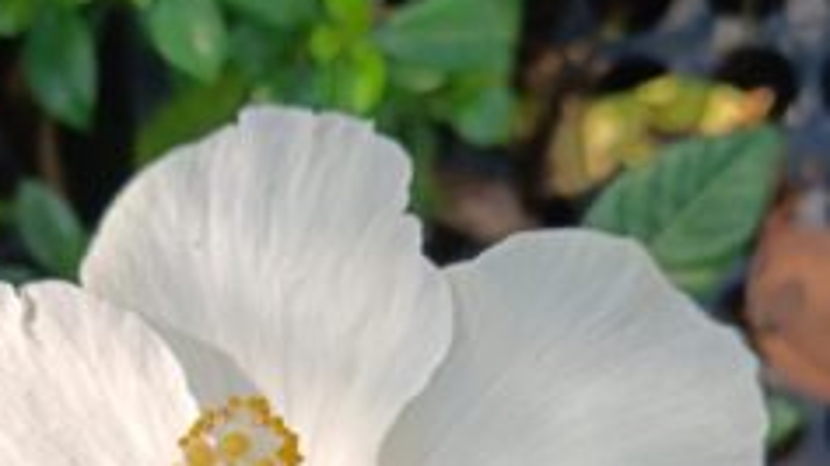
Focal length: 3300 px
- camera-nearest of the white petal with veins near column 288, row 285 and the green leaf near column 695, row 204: white petal with veins
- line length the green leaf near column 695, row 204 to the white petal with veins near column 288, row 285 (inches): 3.6
